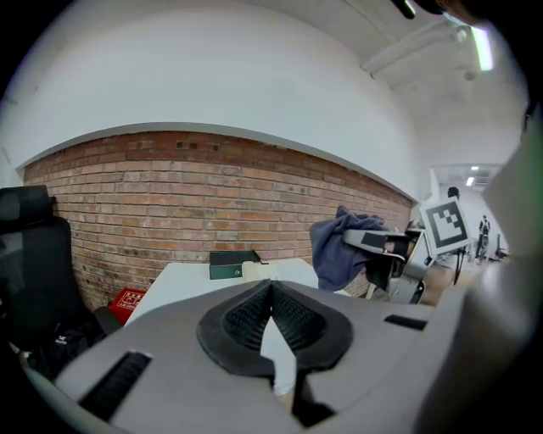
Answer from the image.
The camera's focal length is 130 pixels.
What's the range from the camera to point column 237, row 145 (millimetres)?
636mm
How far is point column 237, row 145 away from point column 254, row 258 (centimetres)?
61.6cm
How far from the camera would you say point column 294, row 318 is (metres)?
0.073m
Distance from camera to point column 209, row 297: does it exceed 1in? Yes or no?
yes
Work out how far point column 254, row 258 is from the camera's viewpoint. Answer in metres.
0.635m
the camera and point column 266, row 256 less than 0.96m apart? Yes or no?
yes
